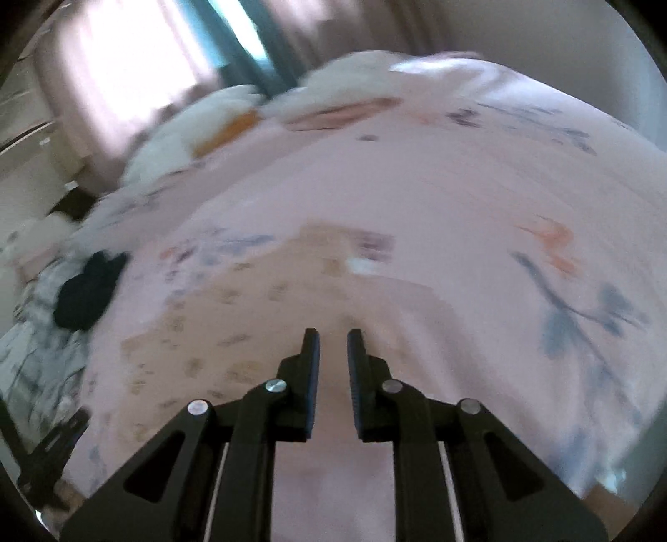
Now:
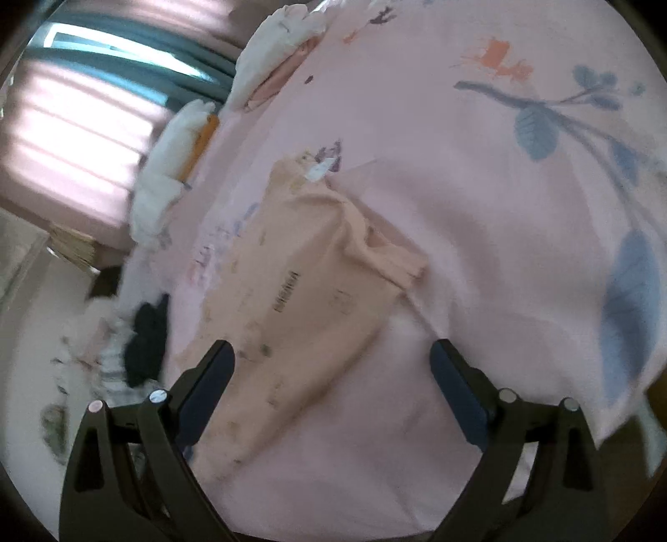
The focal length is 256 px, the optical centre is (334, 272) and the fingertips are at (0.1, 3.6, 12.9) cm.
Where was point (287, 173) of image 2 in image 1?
[326, 240]
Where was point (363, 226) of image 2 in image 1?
[391, 343]
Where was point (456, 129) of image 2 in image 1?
[497, 301]
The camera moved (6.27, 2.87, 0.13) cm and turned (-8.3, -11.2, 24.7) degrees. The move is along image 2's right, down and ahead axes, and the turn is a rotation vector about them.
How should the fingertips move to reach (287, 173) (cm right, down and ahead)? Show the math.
Same point in image 1: (326, 240)
Lens distortion: small
With the camera's turn undone = (326, 240) rotated by (8.3, 11.2, -24.7) degrees = (354, 198)
Disparity in x = 354 − 287 = 67 px
Pixels from centre = 354 − 334 = 20 px
Depth = (focal length × move right − pixels from centre × move ahead) / disparity = (256 × 6.27 − 20 × 0.13) / 67 = (1605.12 − 2.6) / 67 = 1602.52 / 67 = 23.9 cm
Right of the camera ≈ -4.7 cm
Down from the camera ≈ -9.9 cm
From the fingertips = (right, down, depth) − fingertips = (-4.7, -9.9, 23.9) − (0.1, 3.6, 12.9) = (-4.8, -13.5, 11.0) cm
Between the fingers? no
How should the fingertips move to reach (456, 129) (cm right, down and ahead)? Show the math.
Same point in image 1: (497, 301)
Lens distortion: too large to triangulate
Estimated depth ≈ 12.4 cm
Right of the camera ≈ 7.4 cm
Down from the camera ≈ -8.6 cm
From the fingertips = (right, down, depth) − fingertips = (7.4, -8.6, 12.4) − (0.1, 3.6, 12.9) = (7.3, -12.2, -0.5) cm
Between the fingers? no
